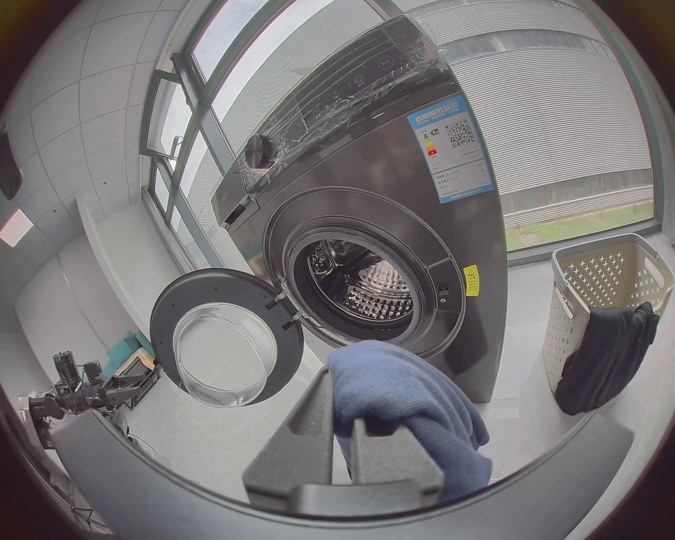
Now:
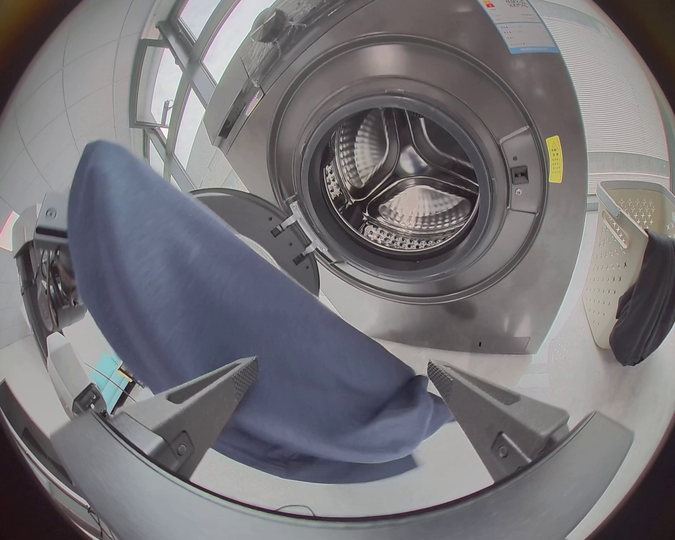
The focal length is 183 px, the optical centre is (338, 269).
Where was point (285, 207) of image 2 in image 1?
[277, 284]
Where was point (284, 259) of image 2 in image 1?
[275, 326]
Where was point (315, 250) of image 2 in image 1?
[301, 317]
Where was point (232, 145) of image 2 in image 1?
[236, 231]
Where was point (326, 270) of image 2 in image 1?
[309, 331]
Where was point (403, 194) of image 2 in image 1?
[376, 265]
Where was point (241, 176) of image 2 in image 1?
[242, 253]
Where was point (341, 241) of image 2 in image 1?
[319, 312]
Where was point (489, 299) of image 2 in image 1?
[432, 365]
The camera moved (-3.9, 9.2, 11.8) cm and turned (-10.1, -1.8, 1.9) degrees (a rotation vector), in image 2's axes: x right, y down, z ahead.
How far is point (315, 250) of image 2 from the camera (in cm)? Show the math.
In image 1: (301, 317)
Lens distortion: small
Without the rotation = (301, 317) rotated by (10.1, 1.8, -1.9) degrees = (309, 285)
Parallax in y = 285 - 250 = 35 px
Pixels from centre = 285 - 269 = 16 px
Depth = (focal length * move down - pixels from centre * move ahead) / parallax = (183 * 9.2 - 16 * 11.8) / 35 = (1683.6 - 188.8) / 35 = 1494.8 / 35 = 42.7 cm
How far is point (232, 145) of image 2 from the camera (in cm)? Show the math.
In image 1: (236, 231)
Lens distortion: too large to triangulate
Depth by eye ≈ 30.7 cm
